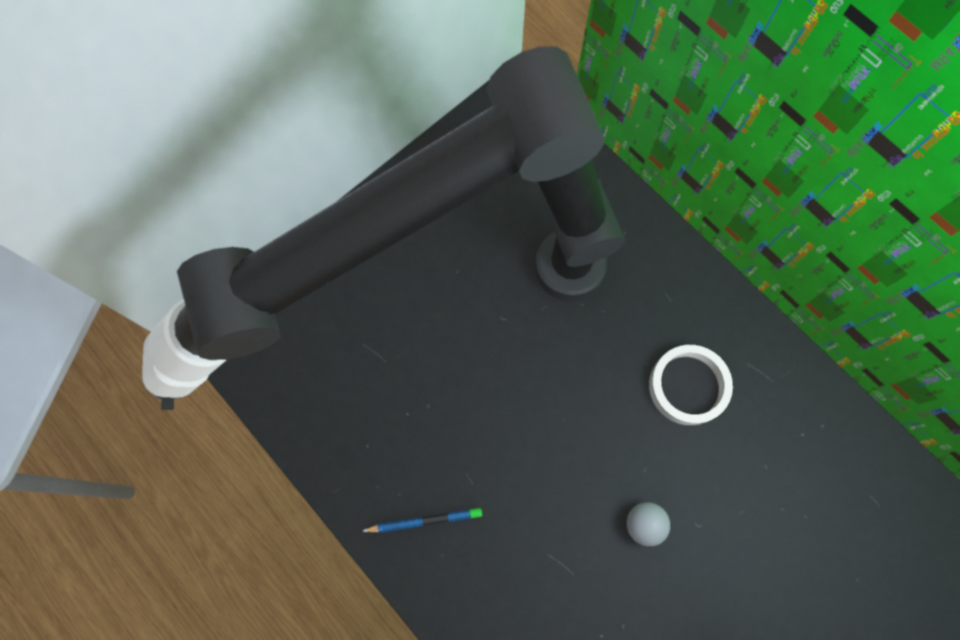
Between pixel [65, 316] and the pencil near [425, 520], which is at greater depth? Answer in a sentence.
In this photo, of pixel [65, 316] and the pencil near [425, 520], the more distant one is pixel [65, 316].
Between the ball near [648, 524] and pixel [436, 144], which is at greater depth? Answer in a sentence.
In this photo, of the ball near [648, 524] and pixel [436, 144], the more distant one is the ball near [648, 524].
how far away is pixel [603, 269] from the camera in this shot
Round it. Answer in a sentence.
The z-distance from the camera to pixel [603, 269] is 92 cm.
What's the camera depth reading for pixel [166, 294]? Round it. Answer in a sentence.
Relative to the camera, pixel [166, 294] sits at a depth of 86 cm.
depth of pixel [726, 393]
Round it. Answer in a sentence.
From the viewpoint of this photo, pixel [726, 393] is 88 cm away.
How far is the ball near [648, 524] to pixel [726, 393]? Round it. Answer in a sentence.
Going straight from the ball near [648, 524] to pixel [726, 393] covers 18 cm.
